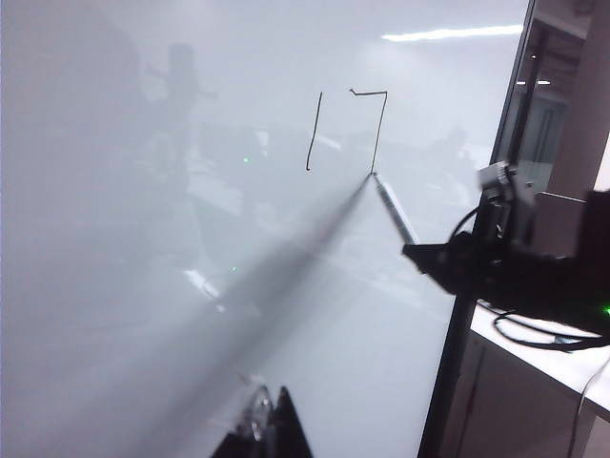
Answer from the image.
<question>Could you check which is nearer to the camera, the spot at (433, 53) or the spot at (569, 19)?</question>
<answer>The spot at (433, 53).</answer>
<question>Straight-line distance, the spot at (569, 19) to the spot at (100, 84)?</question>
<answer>About 295.1cm.</answer>
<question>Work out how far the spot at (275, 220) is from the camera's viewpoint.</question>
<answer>About 45.6cm.</answer>
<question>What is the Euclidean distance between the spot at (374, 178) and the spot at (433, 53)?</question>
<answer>About 15.8cm.</answer>
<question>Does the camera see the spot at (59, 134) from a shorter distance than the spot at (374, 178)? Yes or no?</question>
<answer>Yes.</answer>
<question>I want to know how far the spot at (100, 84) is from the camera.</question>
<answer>About 31.8cm.</answer>
